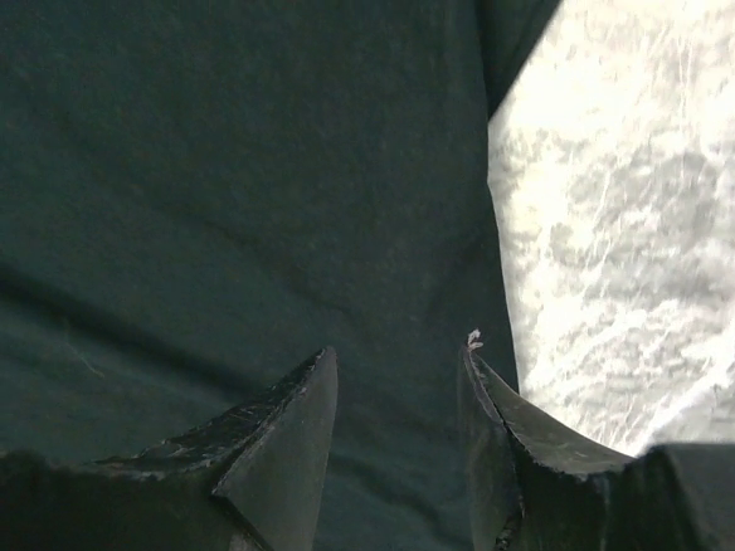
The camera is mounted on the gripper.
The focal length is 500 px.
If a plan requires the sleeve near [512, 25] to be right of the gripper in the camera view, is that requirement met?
yes

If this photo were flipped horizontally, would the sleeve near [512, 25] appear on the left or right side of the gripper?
left

